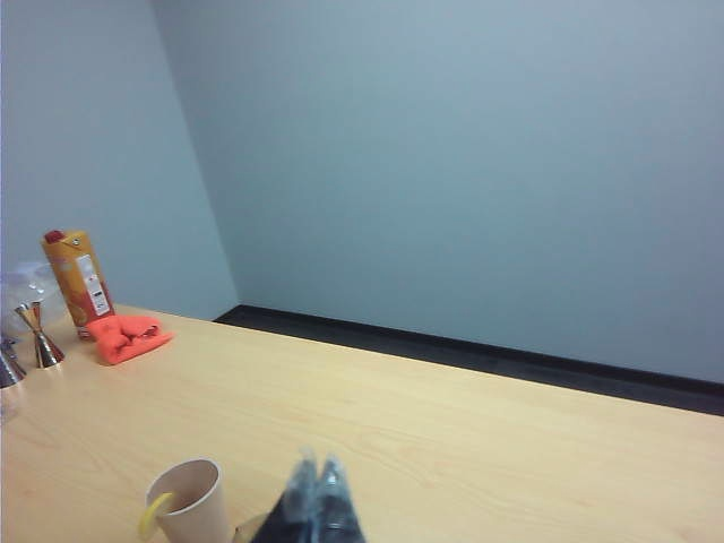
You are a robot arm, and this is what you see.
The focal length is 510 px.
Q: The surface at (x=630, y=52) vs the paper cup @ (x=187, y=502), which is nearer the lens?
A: paper cup @ (x=187, y=502)
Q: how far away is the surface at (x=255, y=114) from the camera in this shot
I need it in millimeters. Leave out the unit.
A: 2152
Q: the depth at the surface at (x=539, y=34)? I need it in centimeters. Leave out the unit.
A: 146.6
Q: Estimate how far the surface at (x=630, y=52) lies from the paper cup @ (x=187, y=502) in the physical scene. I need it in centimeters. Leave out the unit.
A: 146.3
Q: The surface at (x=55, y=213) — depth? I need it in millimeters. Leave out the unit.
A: 1966
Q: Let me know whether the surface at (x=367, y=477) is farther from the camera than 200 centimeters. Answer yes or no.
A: no
